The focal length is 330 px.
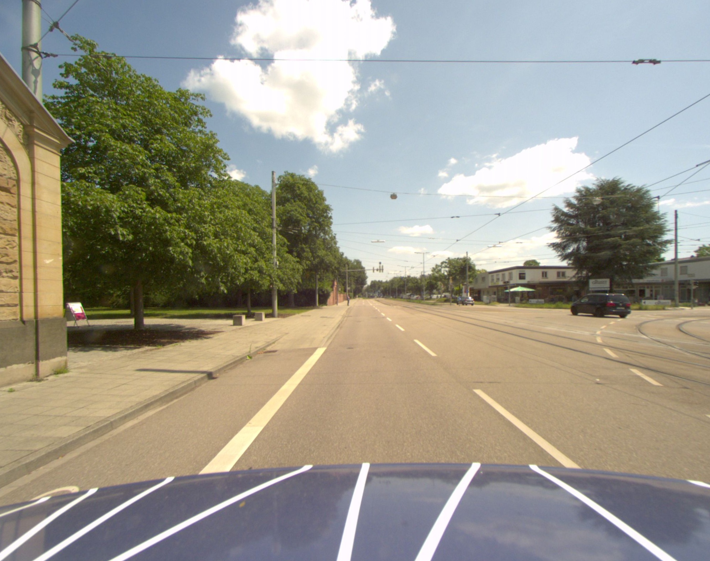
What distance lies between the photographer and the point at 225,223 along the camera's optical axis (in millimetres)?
11541

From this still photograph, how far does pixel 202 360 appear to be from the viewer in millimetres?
8451

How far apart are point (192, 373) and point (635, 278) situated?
67450 millimetres

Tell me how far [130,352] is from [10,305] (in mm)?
3924

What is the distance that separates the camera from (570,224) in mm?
46044

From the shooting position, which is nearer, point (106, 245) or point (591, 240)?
point (106, 245)

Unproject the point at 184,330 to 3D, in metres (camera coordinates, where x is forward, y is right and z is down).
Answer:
(15.16, -7.79, 2.30)

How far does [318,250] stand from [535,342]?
27.1 metres

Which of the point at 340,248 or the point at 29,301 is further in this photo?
the point at 340,248

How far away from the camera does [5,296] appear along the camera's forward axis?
18.2ft

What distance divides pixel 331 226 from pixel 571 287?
139 feet

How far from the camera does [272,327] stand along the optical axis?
16.4 m

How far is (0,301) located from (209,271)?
20.6 feet

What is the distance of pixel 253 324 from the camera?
60.4 feet

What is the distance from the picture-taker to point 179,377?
22.2 ft

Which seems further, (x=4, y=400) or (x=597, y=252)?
(x=597, y=252)

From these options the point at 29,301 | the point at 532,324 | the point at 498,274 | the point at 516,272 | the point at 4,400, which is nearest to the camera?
the point at 4,400

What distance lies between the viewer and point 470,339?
1136 centimetres

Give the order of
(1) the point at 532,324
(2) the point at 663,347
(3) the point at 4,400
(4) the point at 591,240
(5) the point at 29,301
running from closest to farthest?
1. (3) the point at 4,400
2. (5) the point at 29,301
3. (2) the point at 663,347
4. (1) the point at 532,324
5. (4) the point at 591,240

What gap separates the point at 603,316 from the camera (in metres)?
22.2

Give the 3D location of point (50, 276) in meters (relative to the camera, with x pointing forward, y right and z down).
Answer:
(6.24, -5.59, -0.06)

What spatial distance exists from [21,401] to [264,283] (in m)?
15.8

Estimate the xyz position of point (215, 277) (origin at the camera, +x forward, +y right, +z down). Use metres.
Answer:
(12.84, -5.38, -0.08)
